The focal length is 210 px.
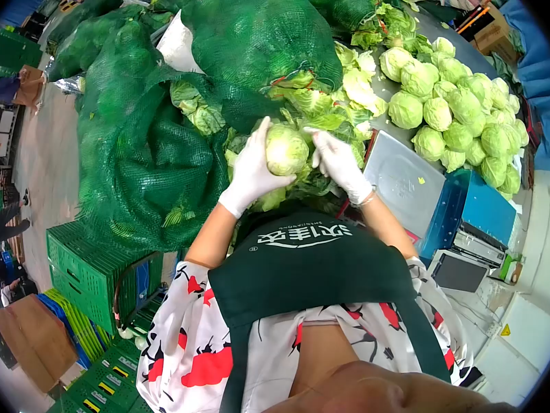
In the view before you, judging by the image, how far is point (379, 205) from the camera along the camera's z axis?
1.192ft

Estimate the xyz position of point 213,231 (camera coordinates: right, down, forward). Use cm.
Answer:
(-11.1, 4.6, 37.0)

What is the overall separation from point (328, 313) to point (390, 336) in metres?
0.072

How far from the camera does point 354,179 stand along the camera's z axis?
36.3cm

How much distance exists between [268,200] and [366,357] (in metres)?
0.487

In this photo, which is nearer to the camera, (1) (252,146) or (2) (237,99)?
(1) (252,146)

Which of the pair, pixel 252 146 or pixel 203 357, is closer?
pixel 203 357

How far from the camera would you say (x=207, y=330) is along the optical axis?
0.642 feet

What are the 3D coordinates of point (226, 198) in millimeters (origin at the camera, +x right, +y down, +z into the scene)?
(-91, -15, 391)

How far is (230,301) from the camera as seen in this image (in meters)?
0.220

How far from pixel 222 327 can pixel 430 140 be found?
725mm

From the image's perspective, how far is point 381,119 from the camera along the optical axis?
0.615m

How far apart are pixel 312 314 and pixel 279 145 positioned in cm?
28.8

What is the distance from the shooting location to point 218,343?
187 millimetres

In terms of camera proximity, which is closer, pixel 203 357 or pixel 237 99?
pixel 203 357

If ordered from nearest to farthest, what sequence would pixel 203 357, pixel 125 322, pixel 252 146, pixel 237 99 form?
1. pixel 203 357
2. pixel 252 146
3. pixel 237 99
4. pixel 125 322

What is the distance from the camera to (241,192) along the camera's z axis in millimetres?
377

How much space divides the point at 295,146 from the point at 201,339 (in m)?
0.338

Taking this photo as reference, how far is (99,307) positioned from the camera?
66.2 cm

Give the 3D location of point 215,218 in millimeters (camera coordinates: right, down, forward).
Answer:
(-109, 23, 378)

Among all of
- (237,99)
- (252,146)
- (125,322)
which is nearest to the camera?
(252,146)

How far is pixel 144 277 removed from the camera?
993 millimetres

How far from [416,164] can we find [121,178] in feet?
2.441
